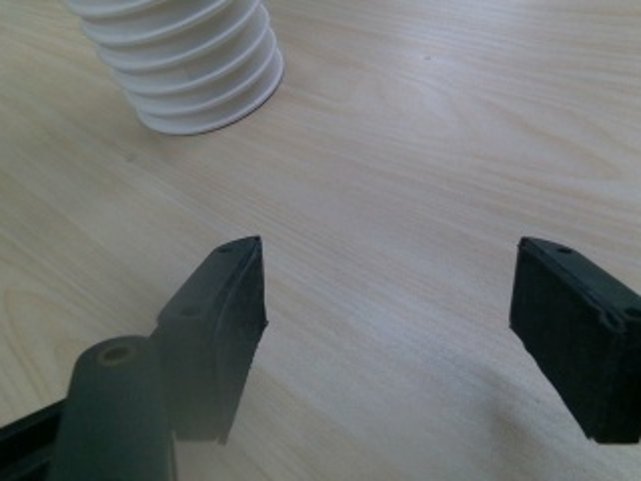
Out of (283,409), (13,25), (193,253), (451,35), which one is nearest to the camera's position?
(283,409)

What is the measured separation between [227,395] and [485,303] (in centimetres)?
9.3

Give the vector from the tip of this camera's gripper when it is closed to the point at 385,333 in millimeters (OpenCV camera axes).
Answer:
(5, 22, 28)

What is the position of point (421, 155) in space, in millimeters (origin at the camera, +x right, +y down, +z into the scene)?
(43, -36, 183)

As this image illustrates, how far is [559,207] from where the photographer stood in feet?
0.50

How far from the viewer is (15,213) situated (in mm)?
220

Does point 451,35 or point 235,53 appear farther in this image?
point 451,35

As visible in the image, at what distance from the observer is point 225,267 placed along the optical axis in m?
0.09

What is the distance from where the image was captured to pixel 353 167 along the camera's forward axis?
0.19 meters

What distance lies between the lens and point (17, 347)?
17.1 centimetres

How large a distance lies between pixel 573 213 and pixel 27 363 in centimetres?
20.6

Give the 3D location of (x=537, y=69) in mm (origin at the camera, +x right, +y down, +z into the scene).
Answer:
(103, -81, 199)

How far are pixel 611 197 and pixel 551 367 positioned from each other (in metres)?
0.10

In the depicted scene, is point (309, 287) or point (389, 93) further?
point (389, 93)

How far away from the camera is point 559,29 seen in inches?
8.38

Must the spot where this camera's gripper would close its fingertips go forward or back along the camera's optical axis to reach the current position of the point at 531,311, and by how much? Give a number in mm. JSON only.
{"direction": "back", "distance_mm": 22}

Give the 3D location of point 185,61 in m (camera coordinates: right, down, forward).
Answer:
(-0.059, -0.079, 0.195)

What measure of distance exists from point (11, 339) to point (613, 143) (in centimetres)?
24.7

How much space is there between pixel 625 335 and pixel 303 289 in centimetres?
10.8

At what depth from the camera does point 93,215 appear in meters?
0.21

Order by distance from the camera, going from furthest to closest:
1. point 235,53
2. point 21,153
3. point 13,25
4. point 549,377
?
point 13,25, point 21,153, point 235,53, point 549,377

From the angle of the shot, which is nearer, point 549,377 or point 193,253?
point 549,377

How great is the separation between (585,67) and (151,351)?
0.22 m

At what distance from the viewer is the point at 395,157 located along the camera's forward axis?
18.5 cm

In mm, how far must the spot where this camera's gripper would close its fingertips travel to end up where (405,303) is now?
37

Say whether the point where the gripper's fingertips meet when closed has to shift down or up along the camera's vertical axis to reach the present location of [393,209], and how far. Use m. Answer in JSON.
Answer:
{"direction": "up", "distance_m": 0.021}

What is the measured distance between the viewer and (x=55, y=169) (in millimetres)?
234
